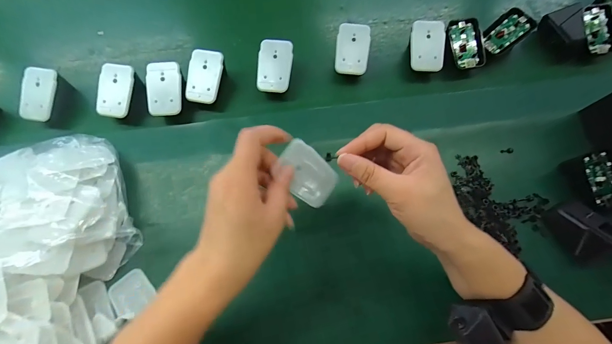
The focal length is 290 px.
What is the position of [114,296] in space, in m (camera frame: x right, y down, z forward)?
(-0.210, 0.137, 0.319)

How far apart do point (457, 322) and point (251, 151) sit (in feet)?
0.714

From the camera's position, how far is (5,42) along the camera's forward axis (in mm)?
552

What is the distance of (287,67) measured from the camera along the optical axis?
383 mm

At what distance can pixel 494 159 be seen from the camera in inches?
14.55

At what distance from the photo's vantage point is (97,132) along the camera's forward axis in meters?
0.392

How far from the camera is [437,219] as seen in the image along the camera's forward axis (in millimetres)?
225

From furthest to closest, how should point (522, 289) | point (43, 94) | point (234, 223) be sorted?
point (43, 94)
point (522, 289)
point (234, 223)

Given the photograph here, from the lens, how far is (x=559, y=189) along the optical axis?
1.140 feet

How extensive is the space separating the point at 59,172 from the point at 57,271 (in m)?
0.101

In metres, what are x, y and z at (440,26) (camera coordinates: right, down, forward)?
(0.179, -0.193, 0.386)

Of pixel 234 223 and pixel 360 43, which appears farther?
pixel 360 43

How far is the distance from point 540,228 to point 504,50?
24.2 centimetres

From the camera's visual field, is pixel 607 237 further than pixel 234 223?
Yes

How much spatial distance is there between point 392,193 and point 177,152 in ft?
0.916

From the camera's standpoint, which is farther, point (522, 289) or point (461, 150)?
point (461, 150)

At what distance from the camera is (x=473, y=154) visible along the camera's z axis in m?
0.371

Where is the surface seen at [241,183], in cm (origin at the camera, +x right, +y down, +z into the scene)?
(-4.7, 0.9, 21.3)

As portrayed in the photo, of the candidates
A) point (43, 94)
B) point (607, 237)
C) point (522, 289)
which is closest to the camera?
point (522, 289)

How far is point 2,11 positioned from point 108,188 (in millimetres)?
499

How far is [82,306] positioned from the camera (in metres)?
0.304

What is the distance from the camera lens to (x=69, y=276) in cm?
30.3

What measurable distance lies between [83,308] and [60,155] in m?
0.168
